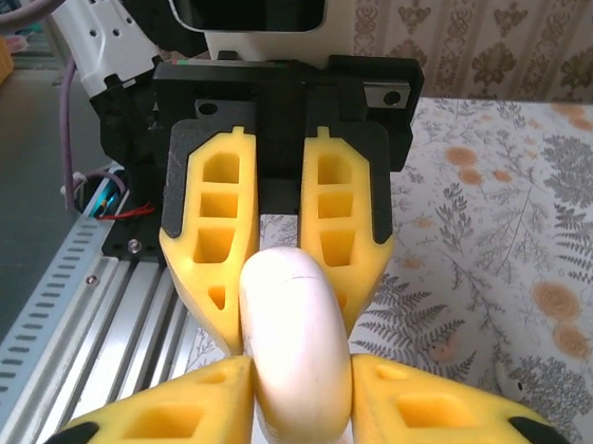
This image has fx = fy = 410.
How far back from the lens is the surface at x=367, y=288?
Estimated at 0.111 m.
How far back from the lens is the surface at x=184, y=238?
Estimated at 0.114 m.
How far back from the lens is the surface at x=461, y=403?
Estimated at 0.069 m.
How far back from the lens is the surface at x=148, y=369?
Estimated at 0.342 m.
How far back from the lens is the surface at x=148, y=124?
Estimated at 0.373 m.
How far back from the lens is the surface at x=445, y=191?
Estimated at 0.479 m.
